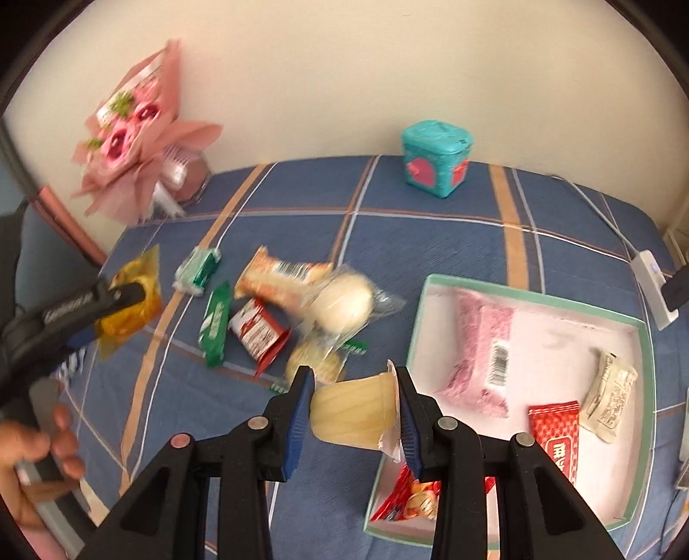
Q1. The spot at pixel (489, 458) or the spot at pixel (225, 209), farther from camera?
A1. the spot at pixel (225, 209)

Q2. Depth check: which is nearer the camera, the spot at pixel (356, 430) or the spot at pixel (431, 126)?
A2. the spot at pixel (356, 430)

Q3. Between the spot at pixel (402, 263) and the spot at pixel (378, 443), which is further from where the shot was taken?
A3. the spot at pixel (402, 263)

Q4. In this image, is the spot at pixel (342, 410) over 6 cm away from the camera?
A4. yes

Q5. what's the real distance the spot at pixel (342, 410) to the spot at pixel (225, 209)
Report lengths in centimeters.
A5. approximately 42.3 cm

